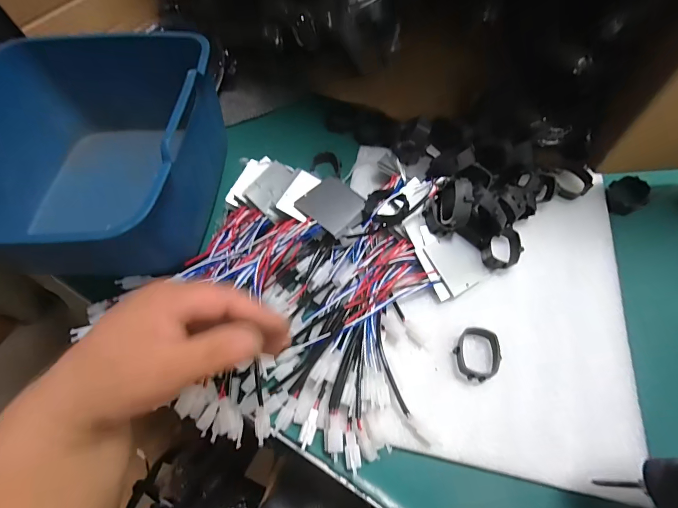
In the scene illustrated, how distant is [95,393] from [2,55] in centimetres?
48.8

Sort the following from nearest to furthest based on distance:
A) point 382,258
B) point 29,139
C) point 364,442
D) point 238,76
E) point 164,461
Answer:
1. point 364,442
2. point 382,258
3. point 29,139
4. point 238,76
5. point 164,461

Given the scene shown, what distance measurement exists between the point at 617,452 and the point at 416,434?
0.17 metres

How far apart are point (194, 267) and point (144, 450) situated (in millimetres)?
912

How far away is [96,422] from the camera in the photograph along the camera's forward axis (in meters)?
0.20

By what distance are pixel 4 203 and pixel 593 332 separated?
68.4 cm

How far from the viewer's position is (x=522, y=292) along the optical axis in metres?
0.38

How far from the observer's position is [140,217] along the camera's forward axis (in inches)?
11.74

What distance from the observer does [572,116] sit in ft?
1.34

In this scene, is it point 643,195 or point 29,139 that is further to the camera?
point 29,139

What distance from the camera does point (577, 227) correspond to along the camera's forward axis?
1.316 feet

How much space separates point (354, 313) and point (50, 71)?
0.52 metres

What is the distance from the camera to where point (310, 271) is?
0.39 metres

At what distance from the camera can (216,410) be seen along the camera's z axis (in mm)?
332

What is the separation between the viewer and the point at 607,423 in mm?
311

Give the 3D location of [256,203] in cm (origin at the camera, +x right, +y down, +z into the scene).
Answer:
(-9.9, -6.0, 42.0)

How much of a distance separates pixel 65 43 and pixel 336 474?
2.075 ft

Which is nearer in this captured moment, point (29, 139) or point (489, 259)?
point (489, 259)

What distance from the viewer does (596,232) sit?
1.302 ft

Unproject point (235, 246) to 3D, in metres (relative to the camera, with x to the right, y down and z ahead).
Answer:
(-0.123, -0.008, 0.413)

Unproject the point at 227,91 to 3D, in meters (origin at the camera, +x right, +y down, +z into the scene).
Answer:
(-0.176, -0.256, 0.553)

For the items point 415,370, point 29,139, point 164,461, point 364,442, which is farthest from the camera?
point 164,461

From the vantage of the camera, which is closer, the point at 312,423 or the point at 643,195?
the point at 312,423
